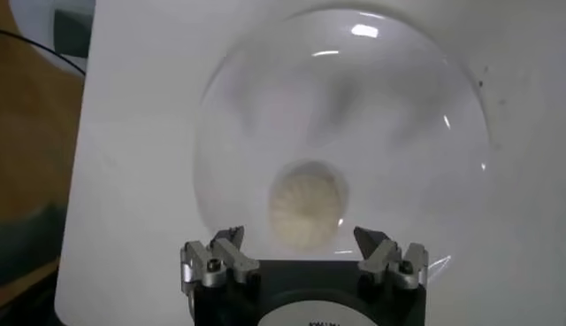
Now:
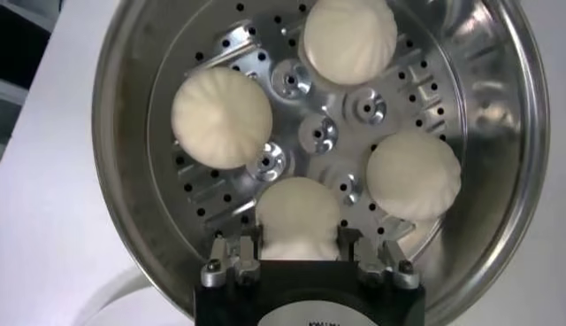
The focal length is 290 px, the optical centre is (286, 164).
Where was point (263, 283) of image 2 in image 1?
on the gripper
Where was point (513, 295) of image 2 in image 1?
out of view
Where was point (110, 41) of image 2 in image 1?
out of view
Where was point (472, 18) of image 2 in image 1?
out of view
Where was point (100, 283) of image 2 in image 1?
[226, 51]
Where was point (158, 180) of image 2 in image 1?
out of view
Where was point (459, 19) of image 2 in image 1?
out of view
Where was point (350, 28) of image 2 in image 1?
out of view
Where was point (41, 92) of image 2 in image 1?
out of view
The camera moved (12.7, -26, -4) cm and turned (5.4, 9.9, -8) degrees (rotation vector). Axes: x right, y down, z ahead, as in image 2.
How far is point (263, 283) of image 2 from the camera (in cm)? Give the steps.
Match in image 1: it moves with the camera, so can't triangulate
Depth by eye ≈ 14.8 cm
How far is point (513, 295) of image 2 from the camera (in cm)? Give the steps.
Match in image 1: out of view, so can't triangulate
Depth by eye ≈ 41.4 cm
